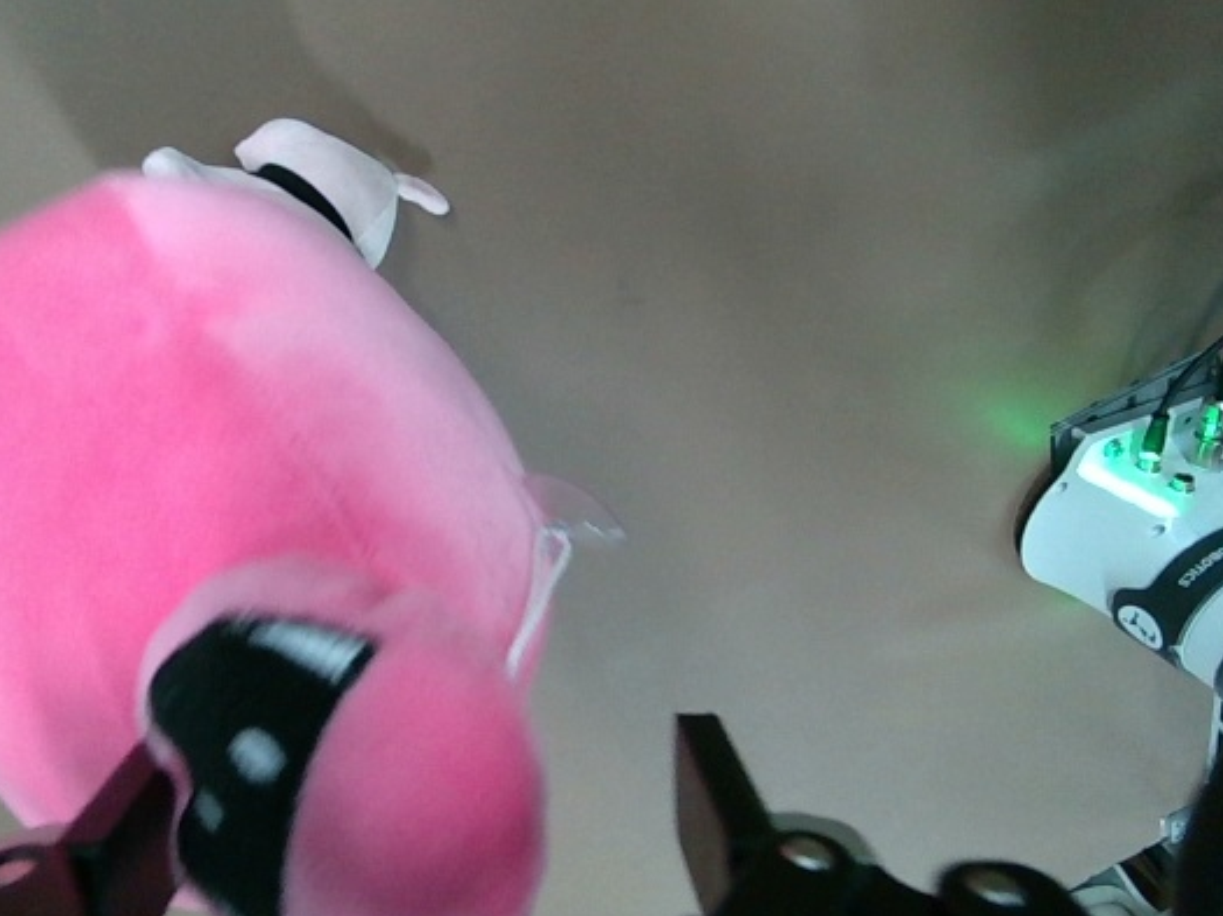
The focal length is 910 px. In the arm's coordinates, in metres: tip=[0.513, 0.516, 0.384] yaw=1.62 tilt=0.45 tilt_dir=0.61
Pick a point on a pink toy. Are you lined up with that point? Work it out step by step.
Pink toy: at (210, 511)
Going straight down, the gripper lands at: (439, 739)
Gap right in the picture ≈ -0.035 m
Gap up in the picture ≈ 0.038 m
Picture right, in the arm's axes = (cos(yaw), sin(yaw)) = (cos(1.62), sin(1.62)) = (-0.049, 0.999)
Picture up, in the arm's axes = (-sin(yaw), cos(yaw)) = (-0.999, -0.049)
Move = gap right × picture right + gap up × picture up = -0.035 × (-0.049, 0.999) + 0.038 × (-0.999, -0.049) = (-0.036, -0.037) m
Goal = tip + move = (0.513, 0.516) + (-0.036, -0.037) = (0.477, 0.479) m
Length of the move = √((-0.036)² + (-0.037)²) = 0.052 m
Lined up (within 0.02 m)? 0.052 ≥ 0.02, so no
